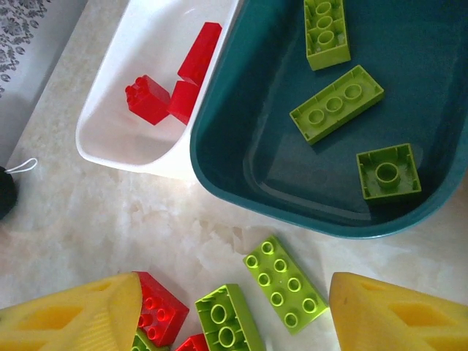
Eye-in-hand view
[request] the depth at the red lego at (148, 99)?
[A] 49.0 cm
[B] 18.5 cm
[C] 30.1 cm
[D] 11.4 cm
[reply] [C] 30.1 cm
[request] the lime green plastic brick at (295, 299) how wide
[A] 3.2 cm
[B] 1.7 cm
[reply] [A] 3.2 cm
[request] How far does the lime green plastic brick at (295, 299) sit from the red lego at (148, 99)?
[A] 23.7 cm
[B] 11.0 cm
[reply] [A] 23.7 cm
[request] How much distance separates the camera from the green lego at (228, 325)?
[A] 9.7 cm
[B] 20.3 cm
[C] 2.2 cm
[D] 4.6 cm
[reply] [B] 20.3 cm
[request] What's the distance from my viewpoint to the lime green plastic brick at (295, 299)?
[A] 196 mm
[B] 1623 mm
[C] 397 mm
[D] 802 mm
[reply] [A] 196 mm
